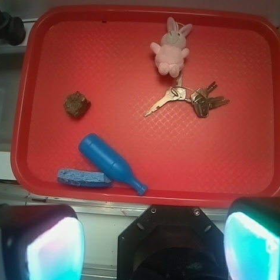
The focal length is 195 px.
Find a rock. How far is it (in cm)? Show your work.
Pixel: (76, 105)
Opposite edges: (67, 96), (84, 113)
Apparent size = sqrt((84 - 67)^2 + (113 - 96)^2) = 24 px
Actual size ≈ 3.4 cm
Distance from the camera = focal length * actual size / apparent size = 195 * 3.4 / 24 = 27.6 cm
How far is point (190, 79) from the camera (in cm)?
30.7
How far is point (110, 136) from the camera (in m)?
0.300
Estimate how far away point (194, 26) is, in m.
0.315
